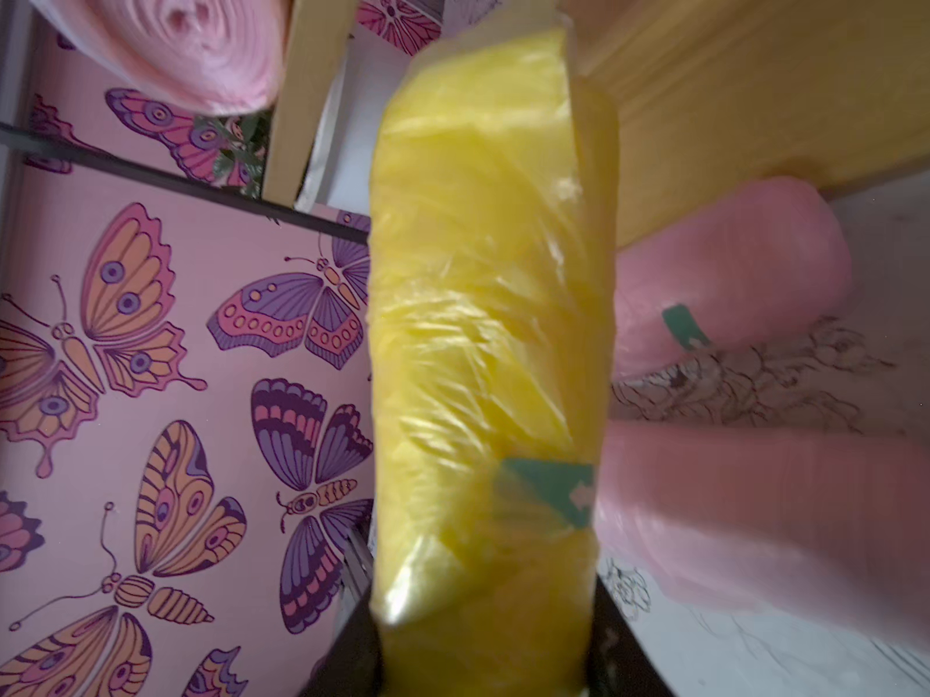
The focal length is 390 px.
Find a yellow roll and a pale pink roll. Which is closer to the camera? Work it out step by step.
Yellow roll: pixel (495, 161), depth: about 6.9 cm
Pale pink roll: pixel (735, 277), depth: about 13.1 cm
Depths: 6.9 < 13.1
Closer: yellow roll
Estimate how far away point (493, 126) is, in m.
0.070
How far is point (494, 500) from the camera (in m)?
0.063
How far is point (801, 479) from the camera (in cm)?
10.8
